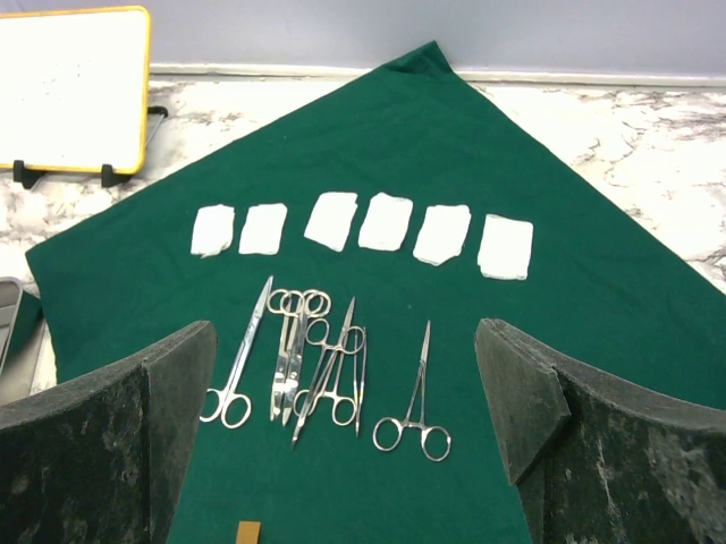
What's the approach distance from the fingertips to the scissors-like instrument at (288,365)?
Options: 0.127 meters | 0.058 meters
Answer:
0.127 meters
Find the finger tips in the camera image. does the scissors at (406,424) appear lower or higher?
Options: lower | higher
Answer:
lower
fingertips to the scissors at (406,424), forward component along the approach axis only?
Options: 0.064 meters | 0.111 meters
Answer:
0.064 meters
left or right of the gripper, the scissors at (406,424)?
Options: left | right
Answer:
right
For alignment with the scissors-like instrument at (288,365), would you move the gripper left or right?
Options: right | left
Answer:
left
